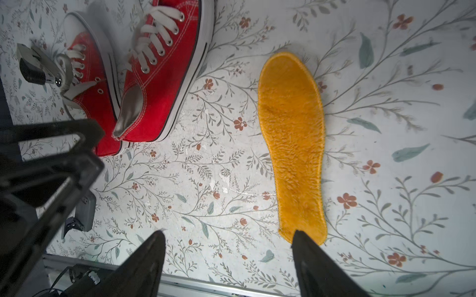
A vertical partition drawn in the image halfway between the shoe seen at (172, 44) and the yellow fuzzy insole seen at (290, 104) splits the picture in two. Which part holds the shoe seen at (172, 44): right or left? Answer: left
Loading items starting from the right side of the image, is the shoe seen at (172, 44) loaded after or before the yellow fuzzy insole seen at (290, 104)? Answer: after
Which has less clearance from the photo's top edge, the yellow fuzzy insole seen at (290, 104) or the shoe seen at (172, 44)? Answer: the shoe
